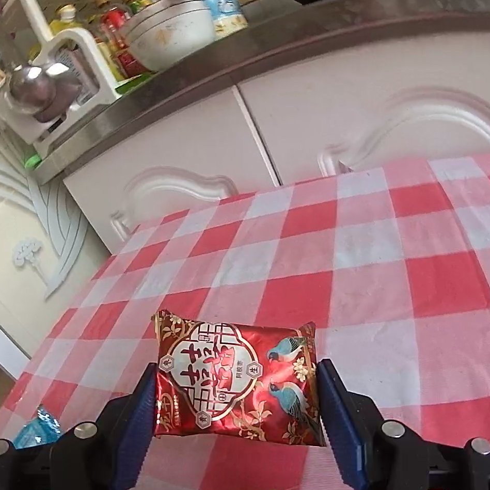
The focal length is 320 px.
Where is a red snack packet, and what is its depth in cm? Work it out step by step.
Pixel: (225, 378)
Endpoints: (157, 372), (315, 383)
Apparent size = √((315 - 157)² + (383 - 372)²) = 158 px
True size ≈ 5.7 cm
Depth = focal length × true size / apparent size = 320 × 5.7 / 158 = 11.5 cm
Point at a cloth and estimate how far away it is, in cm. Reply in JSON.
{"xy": [463, 298], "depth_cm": 15.8}
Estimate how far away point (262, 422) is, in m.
0.104
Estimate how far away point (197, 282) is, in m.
0.302
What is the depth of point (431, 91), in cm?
24.6
